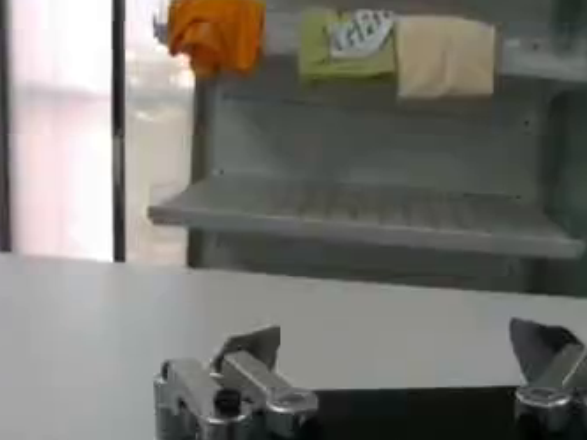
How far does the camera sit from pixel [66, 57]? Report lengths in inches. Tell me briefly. Seen from the camera, pixel [66, 57] lies at a depth of 73.5 in.
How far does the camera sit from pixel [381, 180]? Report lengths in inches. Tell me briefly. Seen from the camera, pixel [381, 180] lies at a depth of 60.9 in.
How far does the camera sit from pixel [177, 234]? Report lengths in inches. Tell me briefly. Seen from the camera, pixel [177, 234] lies at a depth of 58.9 in.
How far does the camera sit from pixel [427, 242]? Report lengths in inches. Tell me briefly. Seen from the camera, pixel [427, 242] lies at a depth of 46.1 in.
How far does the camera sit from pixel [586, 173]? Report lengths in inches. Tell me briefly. Seen from the camera, pixel [586, 173] lies at a depth of 46.8 in.
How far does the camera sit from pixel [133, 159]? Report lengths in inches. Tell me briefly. Seen from the camera, pixel [133, 159] lies at a depth of 46.4 in.
